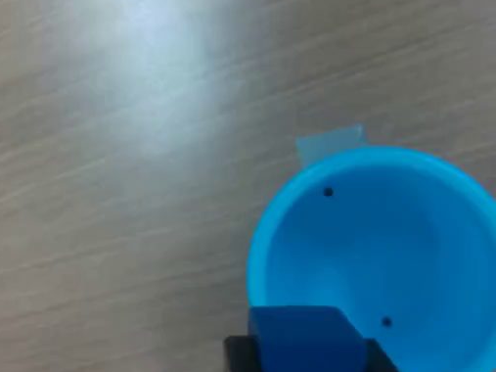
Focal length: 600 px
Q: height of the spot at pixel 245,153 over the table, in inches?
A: 0.0 in
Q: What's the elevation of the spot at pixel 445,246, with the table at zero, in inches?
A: 0.8 in
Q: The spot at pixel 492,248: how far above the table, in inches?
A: 2.6 in
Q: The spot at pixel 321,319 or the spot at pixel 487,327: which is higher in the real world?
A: the spot at pixel 321,319
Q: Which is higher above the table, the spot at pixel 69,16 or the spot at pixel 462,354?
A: the spot at pixel 462,354
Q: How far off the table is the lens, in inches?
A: 12.2 in
